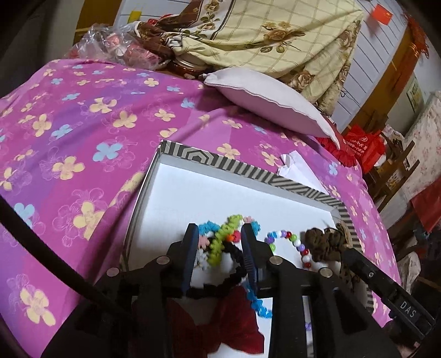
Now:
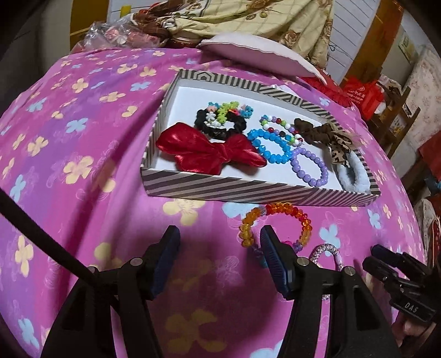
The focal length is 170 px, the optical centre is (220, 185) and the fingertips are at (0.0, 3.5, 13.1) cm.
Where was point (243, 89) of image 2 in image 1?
[250, 179]
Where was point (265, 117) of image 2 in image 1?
[273, 234]
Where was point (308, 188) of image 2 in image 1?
out of view
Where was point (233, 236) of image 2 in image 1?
out of view
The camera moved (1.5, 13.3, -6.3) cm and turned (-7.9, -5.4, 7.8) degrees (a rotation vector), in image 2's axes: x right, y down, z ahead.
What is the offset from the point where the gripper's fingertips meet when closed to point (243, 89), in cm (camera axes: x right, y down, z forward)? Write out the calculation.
Match in image 1: (250, 179)
Lens distortion: too large to triangulate
Depth by eye ≈ 27.8 cm
Right of the camera ≈ 4.3 cm
Down from the camera ≈ -17.7 cm
Offset = (right, down, depth) - fingertips = (4.3, -17.7, 27.8) - (0.0, 3.5, 13.1) = (4.3, -21.2, 14.7) cm
Between the fingers? no
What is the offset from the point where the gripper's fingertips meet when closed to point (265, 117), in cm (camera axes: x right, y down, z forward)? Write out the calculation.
Match in image 1: (273, 234)
Lens distortion: too large to triangulate
Depth by eye ≈ 25.1 cm
Right of the camera ≈ 7.2 cm
Down from the camera ≈ -10.9 cm
Offset = (right, down, depth) - fingertips = (7.2, -10.9, 25.1) - (0.0, 3.5, 13.1) = (7.2, -14.4, 12.0) cm
Between the fingers? no
